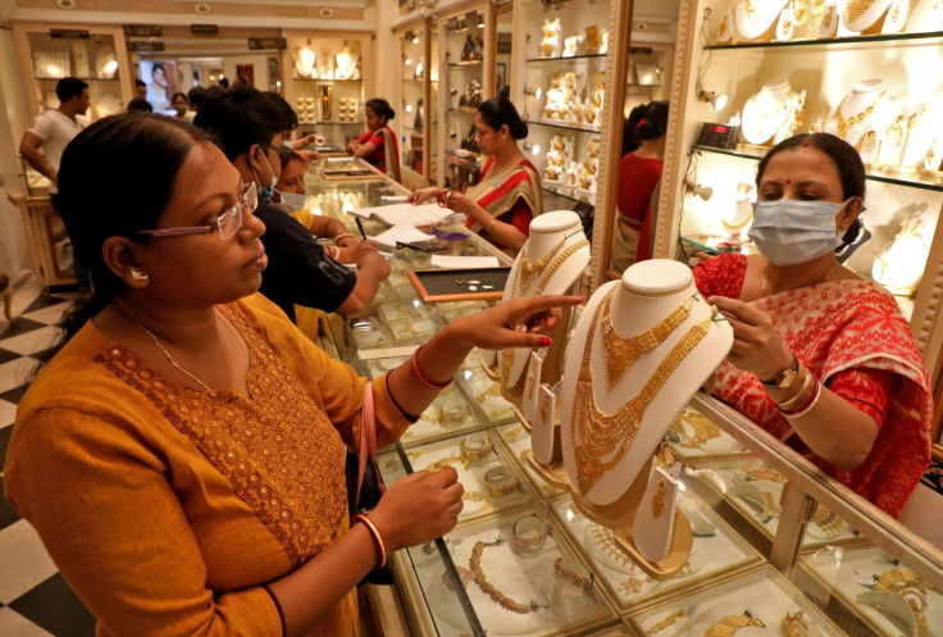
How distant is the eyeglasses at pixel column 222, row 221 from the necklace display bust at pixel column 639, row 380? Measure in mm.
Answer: 441
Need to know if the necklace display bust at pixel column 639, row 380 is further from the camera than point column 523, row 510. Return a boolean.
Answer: False
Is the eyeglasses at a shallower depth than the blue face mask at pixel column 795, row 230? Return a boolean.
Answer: True
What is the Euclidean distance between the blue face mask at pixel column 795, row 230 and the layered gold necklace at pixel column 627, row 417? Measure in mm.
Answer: 444
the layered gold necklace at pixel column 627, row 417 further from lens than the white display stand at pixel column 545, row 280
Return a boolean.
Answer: False
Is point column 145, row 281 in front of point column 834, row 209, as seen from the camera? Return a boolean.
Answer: True
